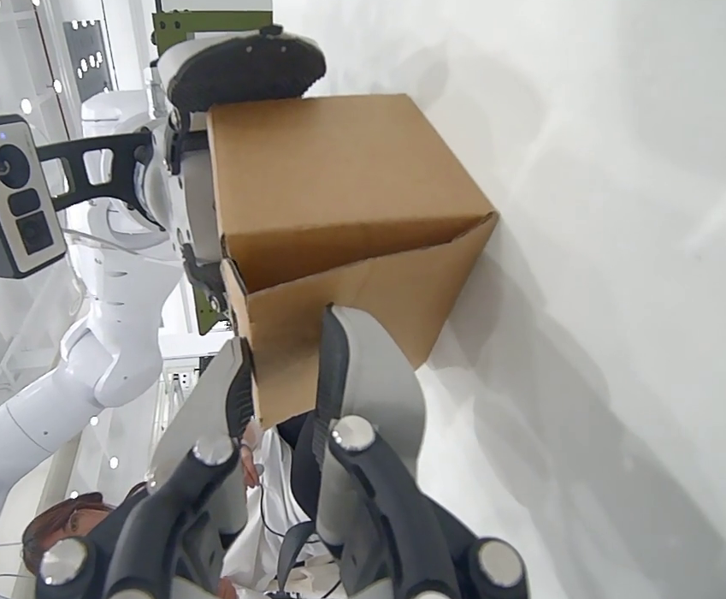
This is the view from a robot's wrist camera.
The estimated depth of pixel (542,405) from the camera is 10.9 centimetres.
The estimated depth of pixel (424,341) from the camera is 16.0 centimetres.
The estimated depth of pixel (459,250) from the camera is 12.4 centimetres.
